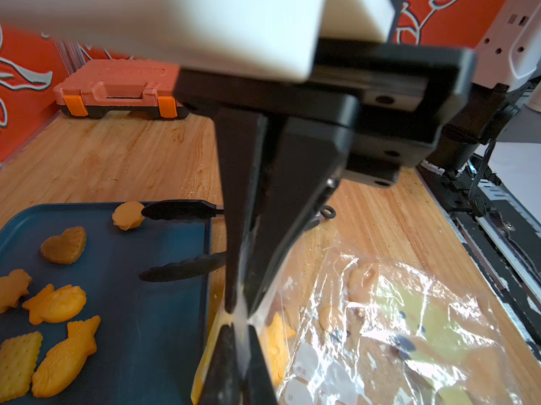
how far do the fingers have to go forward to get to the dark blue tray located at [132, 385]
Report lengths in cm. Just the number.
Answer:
5.9
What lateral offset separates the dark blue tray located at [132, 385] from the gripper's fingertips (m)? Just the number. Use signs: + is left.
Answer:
0.096
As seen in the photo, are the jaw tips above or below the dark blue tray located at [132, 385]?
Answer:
above
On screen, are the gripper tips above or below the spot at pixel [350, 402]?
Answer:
above
